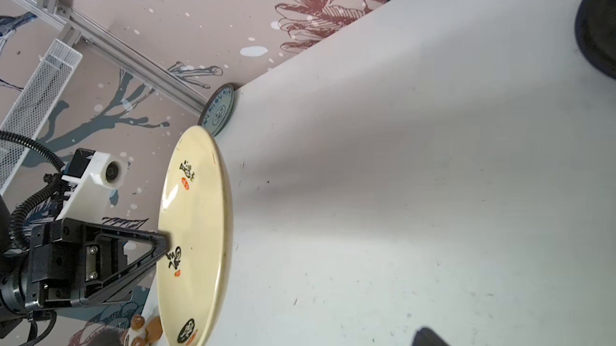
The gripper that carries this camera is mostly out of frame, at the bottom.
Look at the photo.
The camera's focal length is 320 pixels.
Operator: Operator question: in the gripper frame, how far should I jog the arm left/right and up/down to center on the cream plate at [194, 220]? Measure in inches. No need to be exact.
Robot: You'd move 2 inches to the left and 3 inches down.
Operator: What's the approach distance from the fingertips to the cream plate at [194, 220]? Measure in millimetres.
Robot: Something like 150 millimetres.
